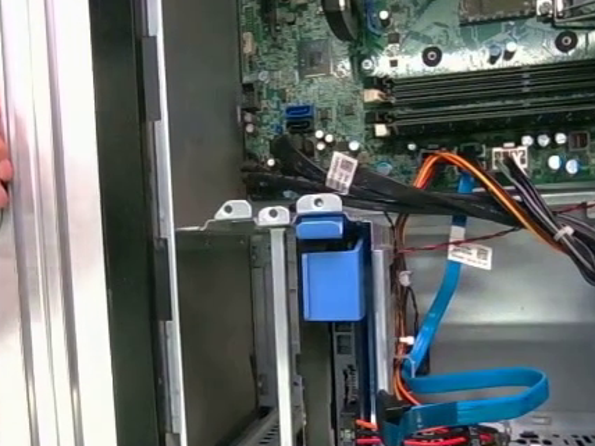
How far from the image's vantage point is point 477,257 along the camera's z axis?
28.9cm

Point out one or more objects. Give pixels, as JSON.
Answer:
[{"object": "blue flat cable", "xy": [480, 410]}]

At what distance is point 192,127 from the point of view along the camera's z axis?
0.935 ft

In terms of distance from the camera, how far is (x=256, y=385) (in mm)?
364

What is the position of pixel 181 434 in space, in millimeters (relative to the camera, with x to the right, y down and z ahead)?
(-46, 83, 210)

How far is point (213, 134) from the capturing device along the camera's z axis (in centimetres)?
31.0

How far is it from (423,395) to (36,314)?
0.312 metres

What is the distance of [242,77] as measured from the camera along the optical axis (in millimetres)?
367

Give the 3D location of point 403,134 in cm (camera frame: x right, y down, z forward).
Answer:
(6.3, -5.2, 32.8)

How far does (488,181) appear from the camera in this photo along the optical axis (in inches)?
11.06

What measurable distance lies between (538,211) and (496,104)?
8.0 centimetres

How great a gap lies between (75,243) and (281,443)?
0.272 metres

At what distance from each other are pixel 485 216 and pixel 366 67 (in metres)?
0.124

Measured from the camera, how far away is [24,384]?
0.429 m

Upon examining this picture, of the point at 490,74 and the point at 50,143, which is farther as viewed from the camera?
the point at 50,143

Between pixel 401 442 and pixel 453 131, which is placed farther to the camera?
pixel 453 131

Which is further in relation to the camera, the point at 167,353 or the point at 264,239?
the point at 264,239

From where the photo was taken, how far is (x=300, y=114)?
1.160 feet
